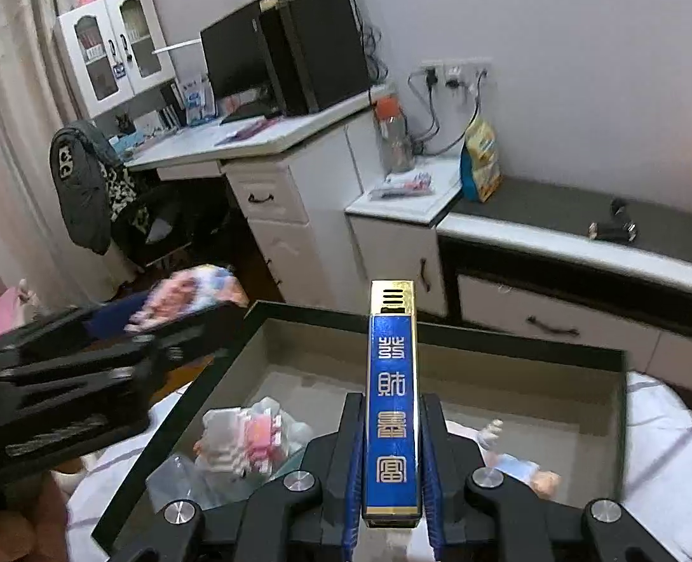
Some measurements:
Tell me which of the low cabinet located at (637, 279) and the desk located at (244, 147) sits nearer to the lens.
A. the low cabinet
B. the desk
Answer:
A. the low cabinet
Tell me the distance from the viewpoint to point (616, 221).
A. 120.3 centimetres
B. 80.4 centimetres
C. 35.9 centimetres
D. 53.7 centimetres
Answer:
B. 80.4 centimetres
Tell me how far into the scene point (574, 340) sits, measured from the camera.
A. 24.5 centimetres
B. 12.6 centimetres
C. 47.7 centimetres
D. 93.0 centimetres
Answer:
D. 93.0 centimetres
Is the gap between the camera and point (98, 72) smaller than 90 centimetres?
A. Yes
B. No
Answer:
B. No
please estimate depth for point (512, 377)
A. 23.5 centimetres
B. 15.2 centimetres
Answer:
A. 23.5 centimetres
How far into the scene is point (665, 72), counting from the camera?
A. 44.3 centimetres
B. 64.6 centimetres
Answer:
B. 64.6 centimetres
